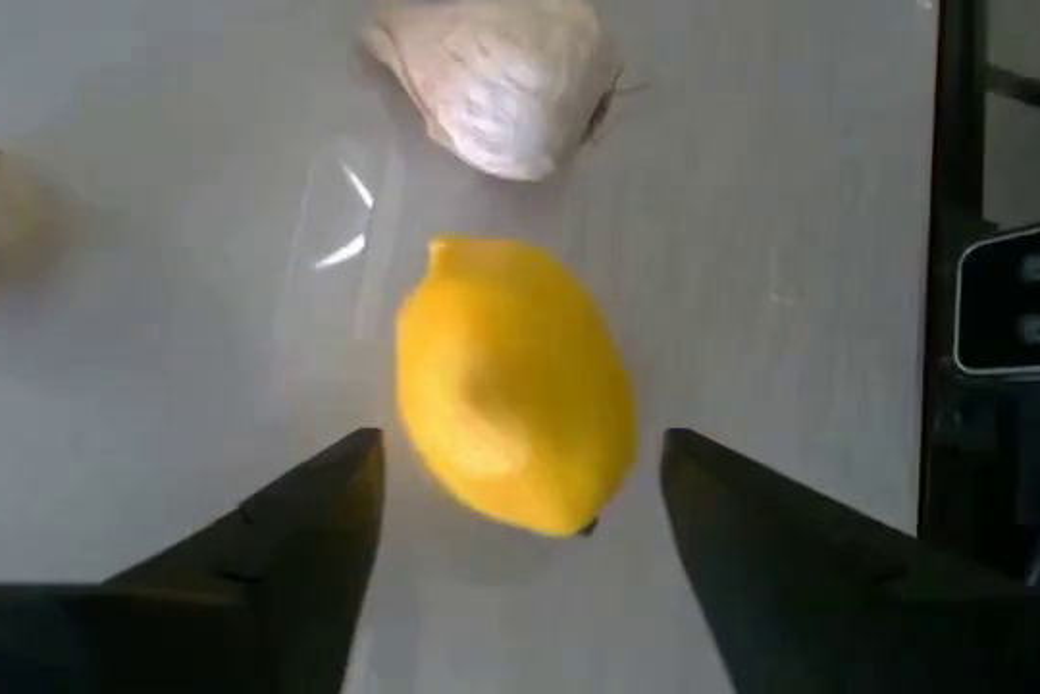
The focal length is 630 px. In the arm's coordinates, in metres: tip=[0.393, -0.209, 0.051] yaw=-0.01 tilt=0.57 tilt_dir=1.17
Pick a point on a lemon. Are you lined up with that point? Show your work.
Lemon: at (515, 407)
Spot straight below the gripper: (519, 461)
Offset right in the image ≈ -0.001 m
Offset up in the image ≈ 0.010 m
Image right, in the arm's axes = (cos(yaw), sin(yaw)) = (cos(-0.01), sin(-0.01)) = (1.000, -0.010)
Image up, in the arm's axes = (-sin(yaw), cos(yaw)) = (0.010, 1.000)
Move = offset right * image right + offset up * image up = -0.001 * (1.000, -0.010) + 0.010 * (0.010, 1.000) = (-0.001, 0.010) m
Goal = tip + move = (0.393, -0.209) + (-0.001, 0.010) = (0.392, -0.199) m
Length of the move = sqrt((-0.001)^2 + 0.010^2) = 0.010 m
Lined up (within 0.02 m)? 0.010 < 0.02, so yes
